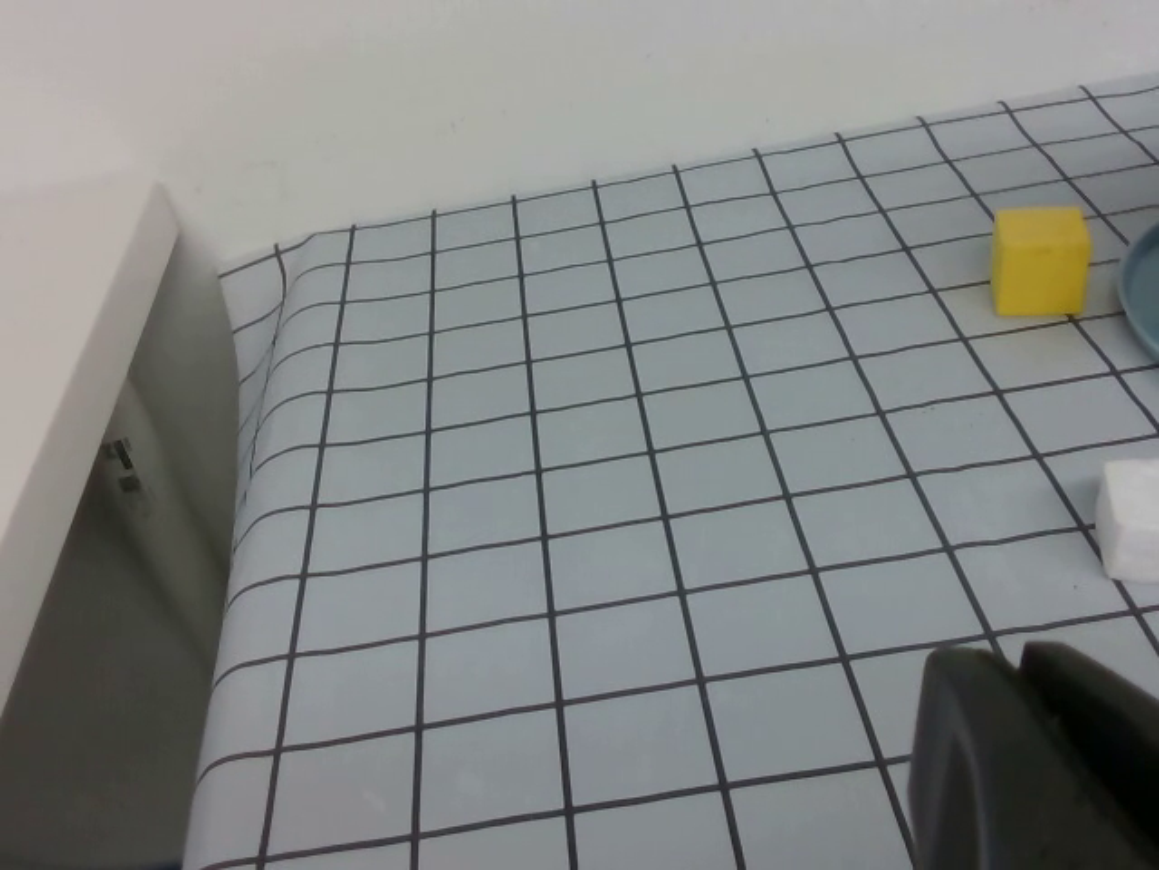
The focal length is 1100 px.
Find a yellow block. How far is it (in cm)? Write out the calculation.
Pixel: (1040, 243)
Edges: (1041, 209), (1041, 314)
Span in pixels = 314 − 209 = 105 px
Physical span ≈ 5.1 cm
Distance = focal length × physical span / span in pixels = 1100 × 5.1 / 105 = 53.4 cm
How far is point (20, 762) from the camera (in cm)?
103.6
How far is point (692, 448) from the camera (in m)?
0.499
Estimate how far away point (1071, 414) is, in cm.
47.9
